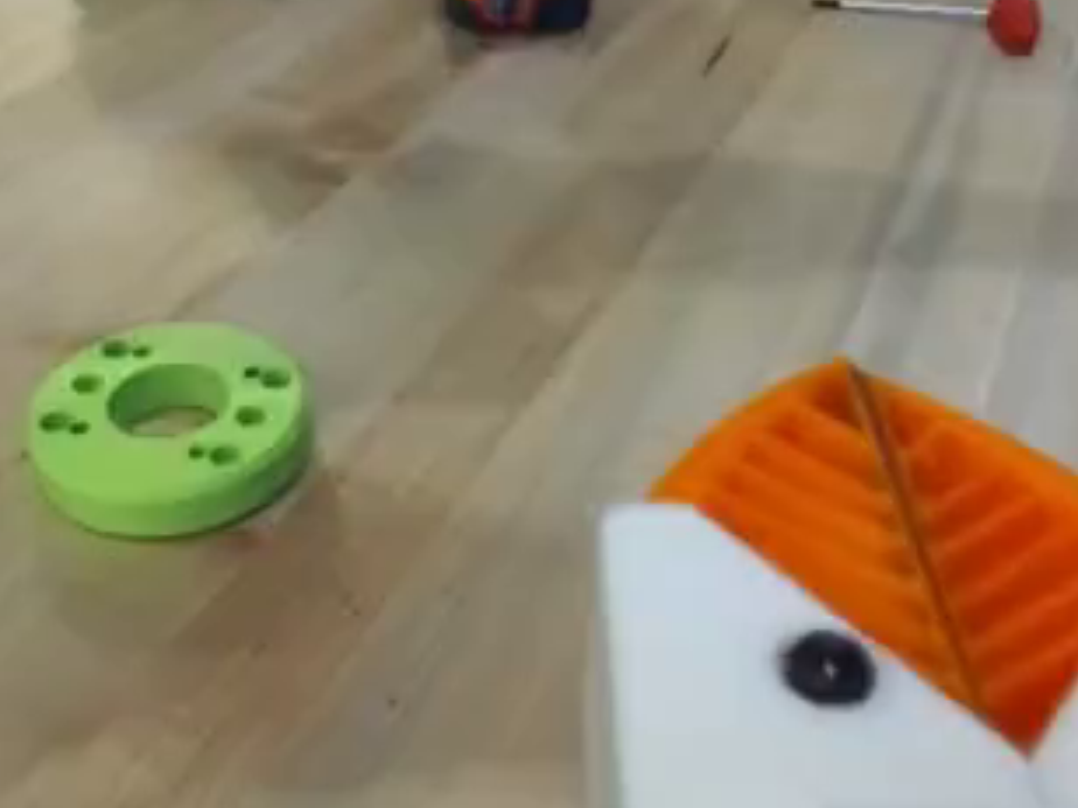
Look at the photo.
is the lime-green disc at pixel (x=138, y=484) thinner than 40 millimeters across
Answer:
No
